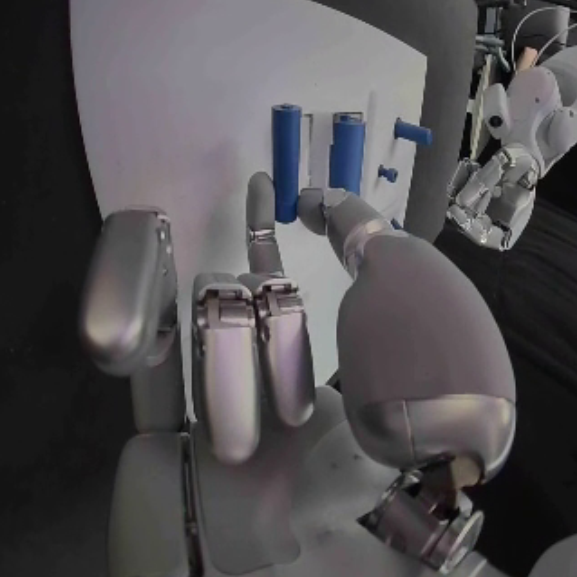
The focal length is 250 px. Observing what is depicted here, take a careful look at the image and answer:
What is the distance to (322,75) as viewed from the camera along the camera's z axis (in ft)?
0.487

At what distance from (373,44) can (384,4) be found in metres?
0.045

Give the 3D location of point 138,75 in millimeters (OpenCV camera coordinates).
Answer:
(-71, -74, 81)

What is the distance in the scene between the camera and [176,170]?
0.375ft

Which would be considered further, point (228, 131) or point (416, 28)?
point (416, 28)

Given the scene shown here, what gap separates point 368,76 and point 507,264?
1311mm

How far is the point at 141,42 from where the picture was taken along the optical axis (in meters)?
0.075

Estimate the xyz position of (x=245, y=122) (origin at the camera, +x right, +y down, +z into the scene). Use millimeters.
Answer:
(-27, -78, 129)

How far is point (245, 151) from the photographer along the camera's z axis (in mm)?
137

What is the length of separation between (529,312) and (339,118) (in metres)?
1.275

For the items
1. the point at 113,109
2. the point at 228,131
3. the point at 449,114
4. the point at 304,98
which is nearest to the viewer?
the point at 113,109

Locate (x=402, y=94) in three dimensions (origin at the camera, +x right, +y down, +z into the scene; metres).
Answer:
(0.134, -0.183, 0.228)

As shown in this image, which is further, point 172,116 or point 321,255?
point 321,255

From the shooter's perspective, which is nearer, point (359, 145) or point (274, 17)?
point (274, 17)

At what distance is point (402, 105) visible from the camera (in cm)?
23.3

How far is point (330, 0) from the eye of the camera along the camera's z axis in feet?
0.405

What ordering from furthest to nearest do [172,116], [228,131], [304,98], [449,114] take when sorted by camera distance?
[449,114]
[304,98]
[228,131]
[172,116]

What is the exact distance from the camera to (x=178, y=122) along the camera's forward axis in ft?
0.341

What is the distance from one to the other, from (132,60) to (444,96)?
1.616 ft

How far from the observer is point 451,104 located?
1.239 feet

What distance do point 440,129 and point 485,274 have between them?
2.952ft

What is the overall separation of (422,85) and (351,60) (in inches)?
7.16

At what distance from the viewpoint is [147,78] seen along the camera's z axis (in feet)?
0.278
